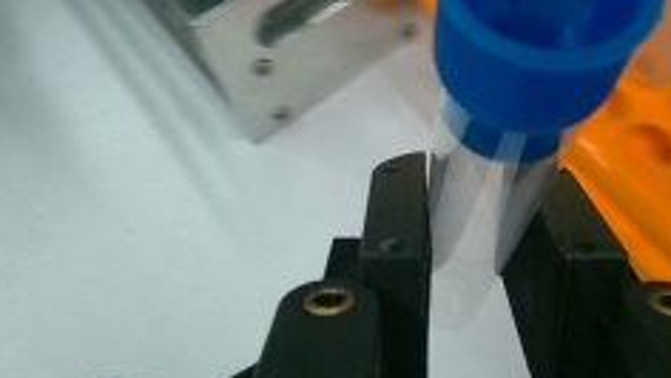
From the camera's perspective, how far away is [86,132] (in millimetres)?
294

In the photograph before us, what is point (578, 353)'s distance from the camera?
0.074 metres

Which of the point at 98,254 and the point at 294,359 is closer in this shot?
the point at 294,359

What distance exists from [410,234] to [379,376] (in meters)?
0.020

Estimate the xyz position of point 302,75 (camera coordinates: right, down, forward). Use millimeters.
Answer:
(-13, -48, 258)

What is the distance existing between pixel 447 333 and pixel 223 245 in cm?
9.5

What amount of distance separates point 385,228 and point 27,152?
0.259 metres

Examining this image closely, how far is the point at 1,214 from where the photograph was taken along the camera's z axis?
28.0 centimetres

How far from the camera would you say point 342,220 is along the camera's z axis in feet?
0.815

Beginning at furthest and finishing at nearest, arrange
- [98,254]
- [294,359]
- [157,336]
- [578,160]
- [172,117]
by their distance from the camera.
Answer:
[172,117] → [98,254] → [157,336] → [578,160] → [294,359]

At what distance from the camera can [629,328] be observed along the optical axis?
0.213 ft

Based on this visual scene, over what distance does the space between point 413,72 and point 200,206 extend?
109mm

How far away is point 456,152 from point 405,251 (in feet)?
0.048

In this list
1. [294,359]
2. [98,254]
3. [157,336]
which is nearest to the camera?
[294,359]

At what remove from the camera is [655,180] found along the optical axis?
0.181 m

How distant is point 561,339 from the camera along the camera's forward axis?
7.3cm

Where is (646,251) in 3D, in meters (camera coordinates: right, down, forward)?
(0.102, 0.021, 0.193)

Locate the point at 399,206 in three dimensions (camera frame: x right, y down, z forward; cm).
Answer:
(0.9, 0.2, 8.5)

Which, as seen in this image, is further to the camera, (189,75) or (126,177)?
(189,75)

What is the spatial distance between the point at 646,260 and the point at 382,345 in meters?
0.152

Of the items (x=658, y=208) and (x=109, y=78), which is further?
(x=109, y=78)

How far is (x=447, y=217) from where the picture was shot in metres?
0.079

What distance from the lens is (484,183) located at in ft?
0.223
